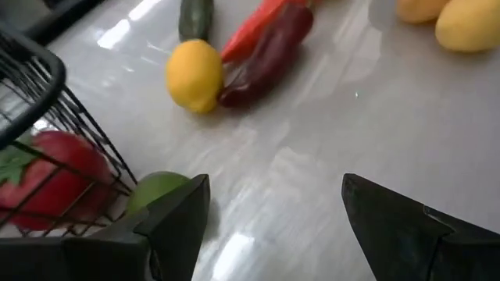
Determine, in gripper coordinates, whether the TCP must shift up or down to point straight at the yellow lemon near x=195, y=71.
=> up
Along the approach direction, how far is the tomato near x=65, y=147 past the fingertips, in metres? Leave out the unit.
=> 0.065
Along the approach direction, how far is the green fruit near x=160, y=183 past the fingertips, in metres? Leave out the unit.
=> 0.053
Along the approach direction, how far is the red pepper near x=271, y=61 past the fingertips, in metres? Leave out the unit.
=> 0.138
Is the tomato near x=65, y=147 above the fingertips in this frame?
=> yes
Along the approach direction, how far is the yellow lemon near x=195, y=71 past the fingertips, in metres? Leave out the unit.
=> 0.118
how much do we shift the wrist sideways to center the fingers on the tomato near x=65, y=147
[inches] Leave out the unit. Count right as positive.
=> -5.5
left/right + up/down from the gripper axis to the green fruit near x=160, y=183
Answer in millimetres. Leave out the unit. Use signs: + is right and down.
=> -72, 28
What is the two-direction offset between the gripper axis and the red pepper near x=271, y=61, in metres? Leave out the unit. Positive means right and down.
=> 0.006, -0.047
